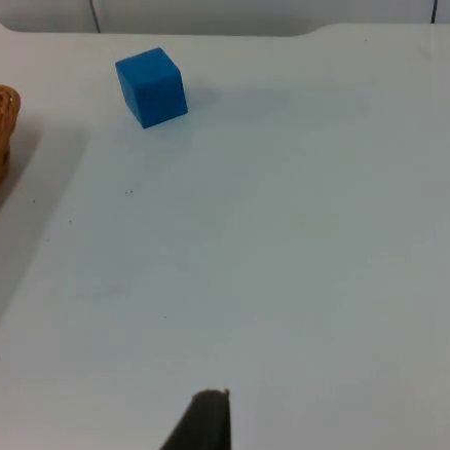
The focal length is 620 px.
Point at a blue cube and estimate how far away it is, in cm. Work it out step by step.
Location: (150, 79)
Endpoints: (141, 53), (164, 120)
Apparent size = sqrt((164 - 141)**2 + (120 - 53)**2) = 71 px
True size ~ 6.7 cm
Depth = focal length * true size / apparent size = 620 * 6.7 / 71 = 58.5 cm
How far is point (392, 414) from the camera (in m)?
0.41
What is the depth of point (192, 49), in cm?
70.6
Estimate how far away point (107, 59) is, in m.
0.70
